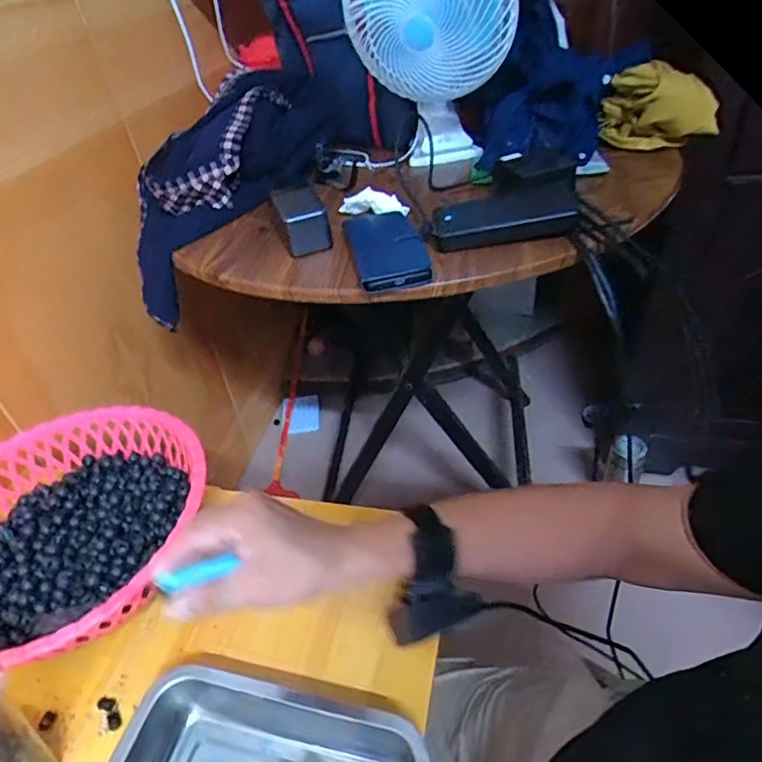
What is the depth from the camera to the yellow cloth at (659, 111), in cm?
79.8
